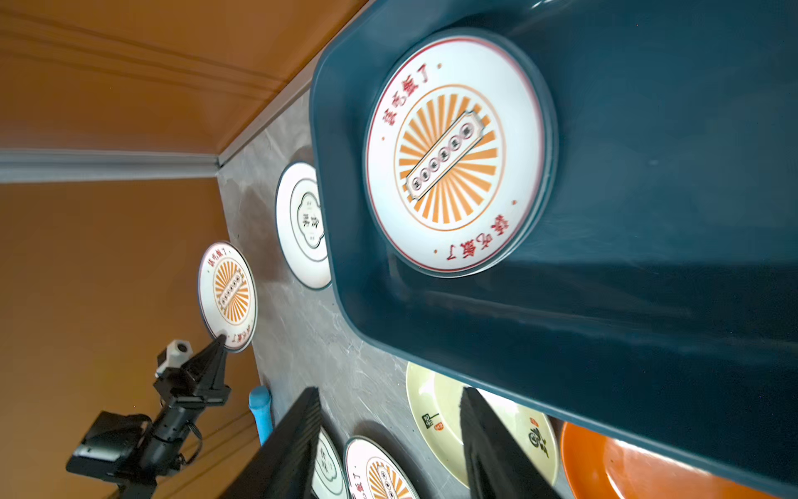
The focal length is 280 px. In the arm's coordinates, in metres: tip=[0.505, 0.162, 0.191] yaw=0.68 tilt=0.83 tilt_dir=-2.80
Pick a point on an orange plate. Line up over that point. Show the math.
Orange plate: at (611, 470)
Where the gripper would land: (544, 277)
Error right in the image ~ 0.056 m
Error up in the image ~ -0.129 m
Image right, in the arm's axes = (cos(yaw), sin(yaw)) = (cos(0.68), sin(0.68)) = (0.778, 0.629)
Image up, in the arm's axes = (-sin(yaw), cos(yaw)) = (-0.629, 0.778)
Move = error right * image right + error up * image up = 0.056 * (0.778, 0.629) + (-0.129) * (-0.629, 0.778) = (0.125, -0.065) m
New position = tip + move = (0.505, 0.162) + (0.125, -0.065) = (0.630, 0.097) m
Length of the move = sqrt(0.125**2 + (-0.065)**2) = 0.141 m
Lined up already (within 0.02 m)? 0.141 >= 0.02, so no
